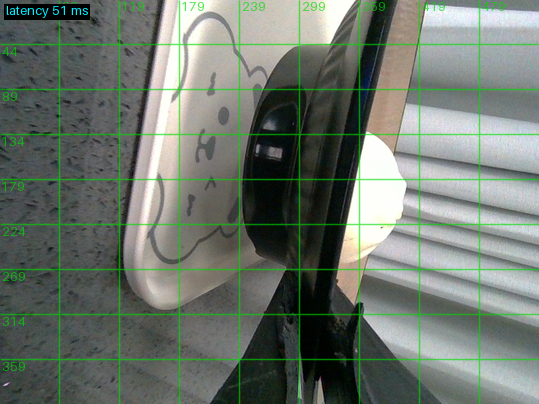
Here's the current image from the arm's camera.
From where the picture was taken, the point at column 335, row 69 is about seventy-seven millimetres away.
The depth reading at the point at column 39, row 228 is ninety-four millimetres.
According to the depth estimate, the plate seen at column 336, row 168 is sixty-five millimetres from the camera.
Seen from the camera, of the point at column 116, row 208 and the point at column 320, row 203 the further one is the point at column 116, row 208.
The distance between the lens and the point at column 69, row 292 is one hundred nine millimetres.
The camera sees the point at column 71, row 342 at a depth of one hundred fourteen millimetres.
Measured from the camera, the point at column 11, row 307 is ninety-one millimetres away.
